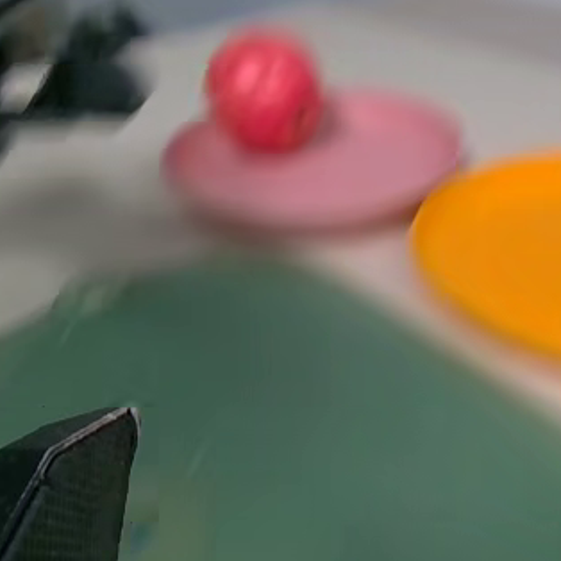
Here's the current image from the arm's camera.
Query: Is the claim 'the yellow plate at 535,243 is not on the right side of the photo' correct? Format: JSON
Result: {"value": "no"}
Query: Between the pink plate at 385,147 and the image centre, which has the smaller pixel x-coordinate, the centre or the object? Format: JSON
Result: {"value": "the centre"}
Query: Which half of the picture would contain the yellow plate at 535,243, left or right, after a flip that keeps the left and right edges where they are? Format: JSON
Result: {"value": "right"}
